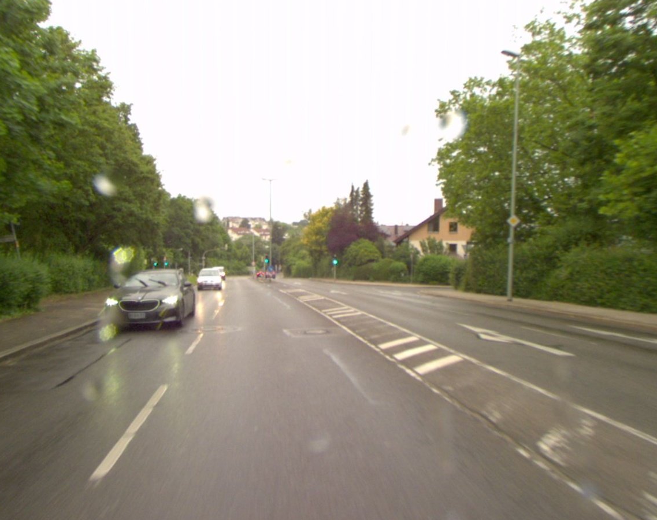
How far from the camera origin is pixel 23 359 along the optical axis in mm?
9431

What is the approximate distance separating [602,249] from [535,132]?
5741mm

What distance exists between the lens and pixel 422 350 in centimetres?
1012

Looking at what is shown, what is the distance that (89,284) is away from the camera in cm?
2657

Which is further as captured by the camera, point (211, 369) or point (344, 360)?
point (344, 360)

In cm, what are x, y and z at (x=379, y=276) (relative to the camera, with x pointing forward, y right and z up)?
(5413, 489, -176)

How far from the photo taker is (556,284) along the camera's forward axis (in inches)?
865

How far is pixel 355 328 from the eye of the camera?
1351cm

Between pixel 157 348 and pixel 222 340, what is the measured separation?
1535 millimetres

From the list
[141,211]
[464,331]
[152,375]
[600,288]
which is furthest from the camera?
[141,211]

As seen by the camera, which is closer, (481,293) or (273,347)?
(273,347)

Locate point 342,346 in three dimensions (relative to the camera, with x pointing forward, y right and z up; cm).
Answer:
(1051, 23, -173)

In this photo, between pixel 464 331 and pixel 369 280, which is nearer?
pixel 464 331

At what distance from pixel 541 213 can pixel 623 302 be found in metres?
10.6

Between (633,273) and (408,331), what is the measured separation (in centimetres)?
915

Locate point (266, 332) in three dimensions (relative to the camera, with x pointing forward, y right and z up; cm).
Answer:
(1275, -158, -177)

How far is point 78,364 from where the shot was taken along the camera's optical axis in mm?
8892

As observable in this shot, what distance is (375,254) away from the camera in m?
57.4

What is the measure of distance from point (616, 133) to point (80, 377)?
59.7 ft

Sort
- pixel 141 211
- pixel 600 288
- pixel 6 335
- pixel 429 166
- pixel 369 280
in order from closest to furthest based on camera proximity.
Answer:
pixel 6 335 < pixel 600 288 < pixel 141 211 < pixel 429 166 < pixel 369 280

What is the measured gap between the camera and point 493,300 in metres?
25.6

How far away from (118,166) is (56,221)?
829cm

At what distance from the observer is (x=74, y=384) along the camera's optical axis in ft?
24.0
